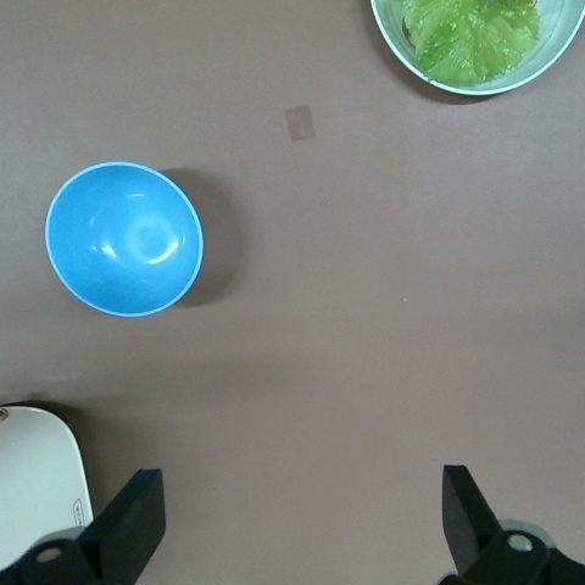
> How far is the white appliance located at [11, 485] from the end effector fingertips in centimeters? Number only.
35.4
